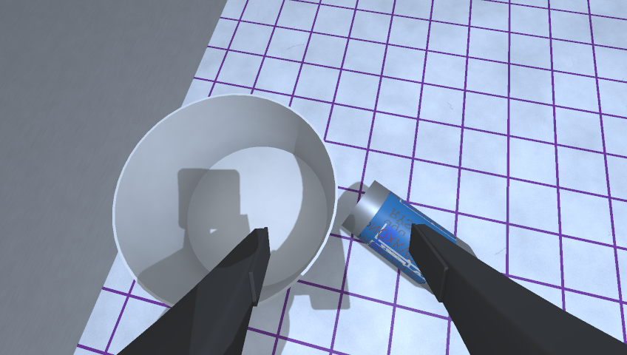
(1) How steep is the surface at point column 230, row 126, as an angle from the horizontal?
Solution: roughly 88°
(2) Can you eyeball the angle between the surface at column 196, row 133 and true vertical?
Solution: roughly 2°
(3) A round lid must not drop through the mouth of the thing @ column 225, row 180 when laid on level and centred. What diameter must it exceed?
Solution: roughly 131 millimeters
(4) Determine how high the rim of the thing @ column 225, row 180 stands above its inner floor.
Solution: roughly 78 millimeters
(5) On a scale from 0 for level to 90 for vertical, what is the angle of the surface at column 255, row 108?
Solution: roughly 89°
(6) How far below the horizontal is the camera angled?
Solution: roughly 73°
